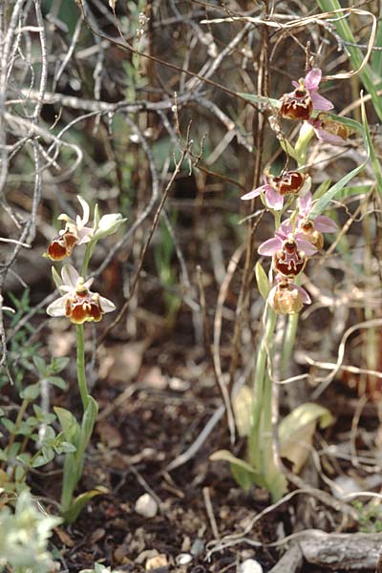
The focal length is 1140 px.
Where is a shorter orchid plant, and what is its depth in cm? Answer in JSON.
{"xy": [79, 313], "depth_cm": 51.7}
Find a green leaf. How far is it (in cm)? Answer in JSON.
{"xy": [301, 432], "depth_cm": 63.5}
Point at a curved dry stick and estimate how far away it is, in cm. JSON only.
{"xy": [218, 336], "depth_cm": 65.7}
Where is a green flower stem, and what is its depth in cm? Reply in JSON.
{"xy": [82, 336], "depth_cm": 55.0}
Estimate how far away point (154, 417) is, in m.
0.706
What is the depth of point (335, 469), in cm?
67.8
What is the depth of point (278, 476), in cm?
61.7
